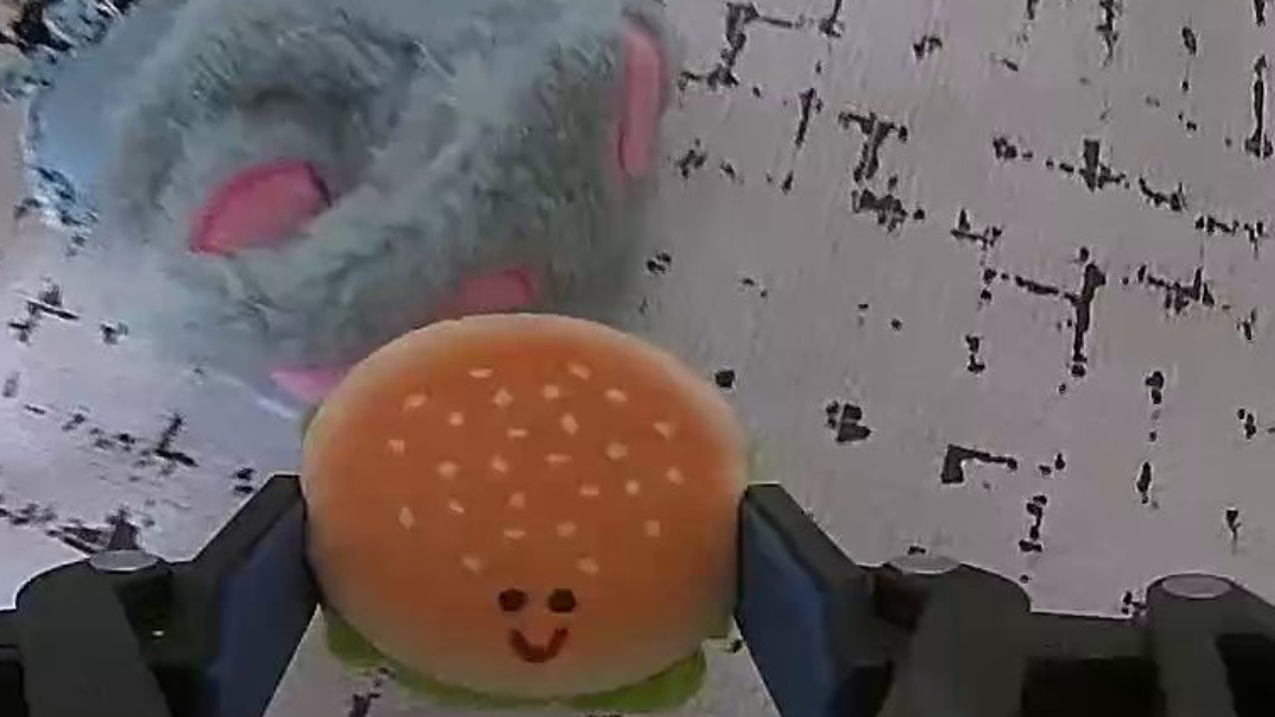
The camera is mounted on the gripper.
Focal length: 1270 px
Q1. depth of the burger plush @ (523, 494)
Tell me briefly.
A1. In this image, the depth of the burger plush @ (523, 494) is roughly 12.8 cm.

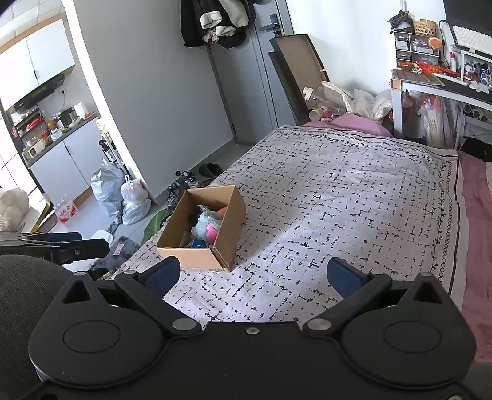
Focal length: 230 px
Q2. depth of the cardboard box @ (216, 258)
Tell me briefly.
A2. In this image, the depth of the cardboard box @ (216, 258) is roughly 45.7 cm.

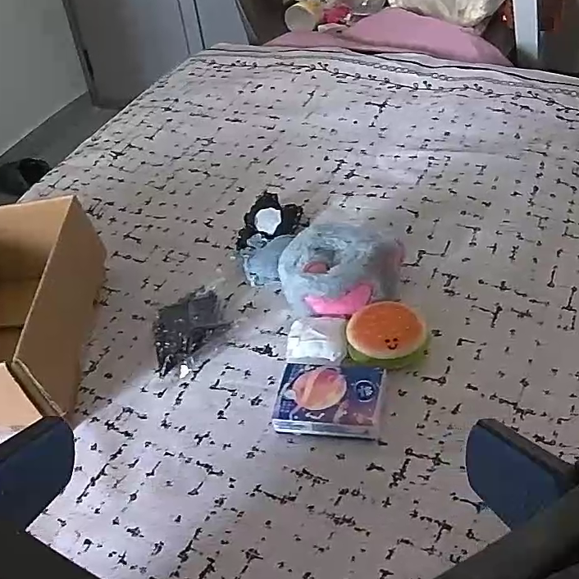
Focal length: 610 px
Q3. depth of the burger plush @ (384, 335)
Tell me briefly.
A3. In this image, the depth of the burger plush @ (384, 335) is roughly 43.9 cm.

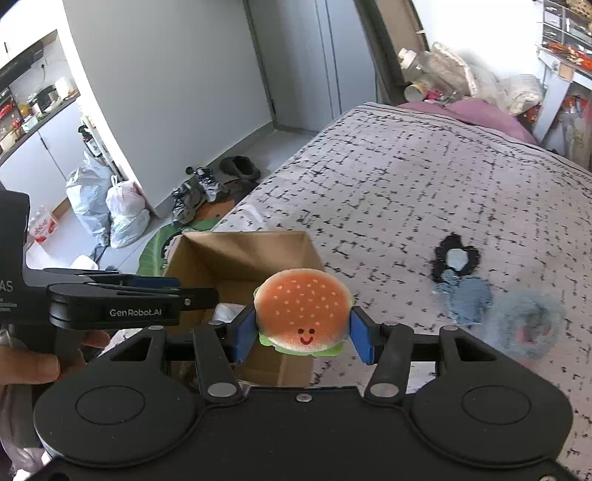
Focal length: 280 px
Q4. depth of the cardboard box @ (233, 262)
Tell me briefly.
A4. In this image, the depth of the cardboard box @ (233, 262) is roughly 32.8 cm.

